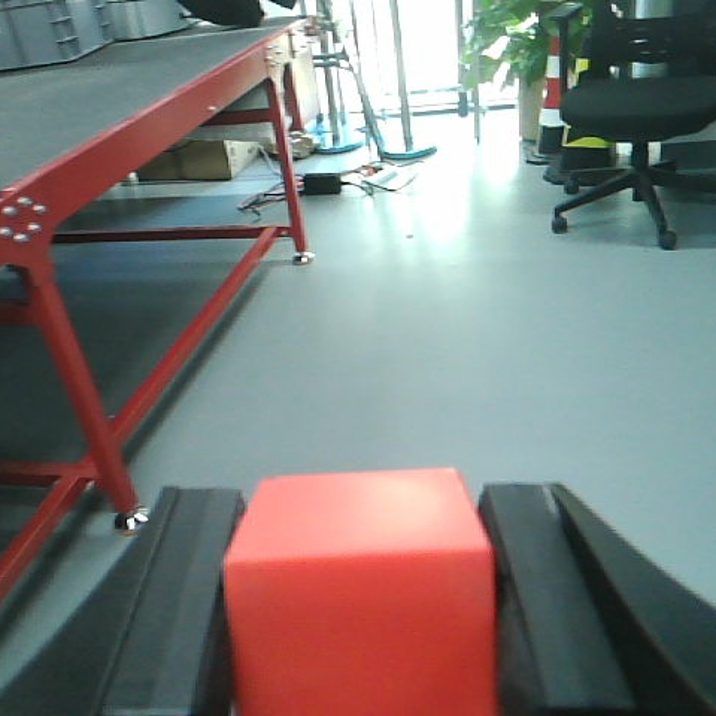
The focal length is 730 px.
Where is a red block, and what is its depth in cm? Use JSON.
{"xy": [361, 595], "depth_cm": 9.0}
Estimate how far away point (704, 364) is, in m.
1.815
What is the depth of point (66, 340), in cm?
137.2
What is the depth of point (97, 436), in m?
1.474
